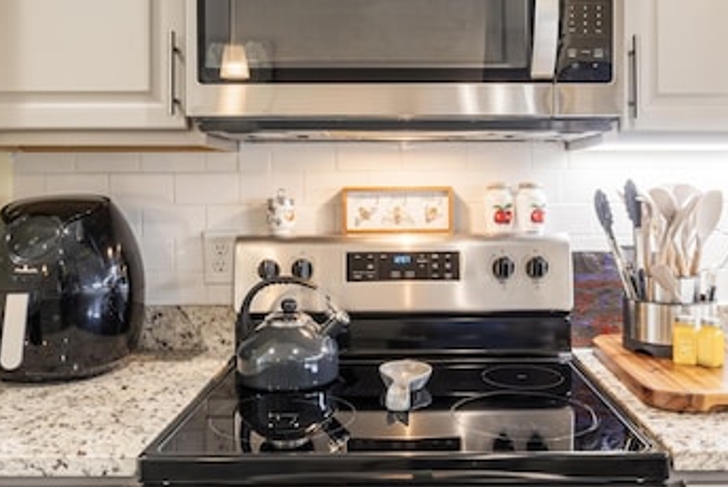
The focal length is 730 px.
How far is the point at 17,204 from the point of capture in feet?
4.96

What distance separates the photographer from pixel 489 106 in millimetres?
1313

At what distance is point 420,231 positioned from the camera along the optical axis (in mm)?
1669

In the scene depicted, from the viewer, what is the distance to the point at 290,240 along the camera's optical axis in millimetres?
1637

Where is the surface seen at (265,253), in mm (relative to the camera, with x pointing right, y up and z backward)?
(-213, -18, -1638)

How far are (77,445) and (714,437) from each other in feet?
3.12

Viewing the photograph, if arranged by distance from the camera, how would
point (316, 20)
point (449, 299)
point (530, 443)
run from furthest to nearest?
point (449, 299)
point (316, 20)
point (530, 443)

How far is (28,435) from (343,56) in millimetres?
806

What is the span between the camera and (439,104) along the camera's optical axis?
4.33ft

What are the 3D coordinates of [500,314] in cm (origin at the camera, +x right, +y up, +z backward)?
(30, -15, -161)

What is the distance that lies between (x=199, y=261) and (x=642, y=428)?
41.3 inches

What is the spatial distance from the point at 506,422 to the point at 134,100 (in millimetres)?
891

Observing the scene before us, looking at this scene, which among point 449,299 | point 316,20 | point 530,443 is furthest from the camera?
point 449,299

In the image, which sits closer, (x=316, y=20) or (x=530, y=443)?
(x=530, y=443)

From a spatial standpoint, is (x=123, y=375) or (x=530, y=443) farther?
(x=123, y=375)

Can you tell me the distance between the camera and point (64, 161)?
5.76ft

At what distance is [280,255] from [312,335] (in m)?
0.29

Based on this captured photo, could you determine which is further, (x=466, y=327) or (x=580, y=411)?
(x=466, y=327)

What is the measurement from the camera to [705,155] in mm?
1662

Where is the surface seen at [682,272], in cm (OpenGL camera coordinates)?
(63, -6, -141)

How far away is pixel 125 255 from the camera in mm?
1542

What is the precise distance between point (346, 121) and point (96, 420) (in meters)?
0.67

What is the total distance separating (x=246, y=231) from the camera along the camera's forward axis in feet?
5.73
